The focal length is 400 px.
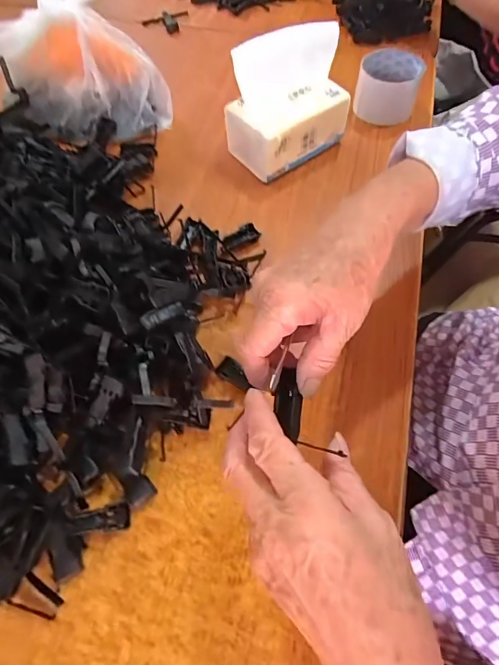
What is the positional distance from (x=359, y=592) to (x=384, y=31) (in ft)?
2.637

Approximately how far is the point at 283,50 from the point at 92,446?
460 mm

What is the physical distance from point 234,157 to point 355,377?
1.088 ft

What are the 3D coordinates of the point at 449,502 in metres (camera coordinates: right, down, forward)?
(0.176, 0.149, 0.357)

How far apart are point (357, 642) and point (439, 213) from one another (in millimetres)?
265

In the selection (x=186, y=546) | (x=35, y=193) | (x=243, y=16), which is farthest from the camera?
(x=243, y=16)

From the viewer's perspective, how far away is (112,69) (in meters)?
0.490

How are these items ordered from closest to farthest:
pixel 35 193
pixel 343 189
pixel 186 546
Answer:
pixel 186 546 → pixel 35 193 → pixel 343 189

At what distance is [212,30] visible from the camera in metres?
0.670

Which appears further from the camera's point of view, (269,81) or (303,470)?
(269,81)

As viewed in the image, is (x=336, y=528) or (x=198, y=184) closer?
(x=336, y=528)

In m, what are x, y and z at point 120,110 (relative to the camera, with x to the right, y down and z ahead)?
(-0.175, -0.302, 0.521)

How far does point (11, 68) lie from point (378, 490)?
619mm

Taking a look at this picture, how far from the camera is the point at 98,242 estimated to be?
0.368 m

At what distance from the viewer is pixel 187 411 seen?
334 millimetres

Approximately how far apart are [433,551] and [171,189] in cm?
48.4

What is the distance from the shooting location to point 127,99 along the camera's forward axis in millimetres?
514

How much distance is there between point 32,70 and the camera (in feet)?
1.595

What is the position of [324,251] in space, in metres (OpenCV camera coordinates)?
(0.046, -0.051, 0.244)

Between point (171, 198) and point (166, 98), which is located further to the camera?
point (166, 98)

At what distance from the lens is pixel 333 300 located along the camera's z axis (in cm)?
24.1

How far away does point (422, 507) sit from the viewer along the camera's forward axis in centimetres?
38.1

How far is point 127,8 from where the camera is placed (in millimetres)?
697
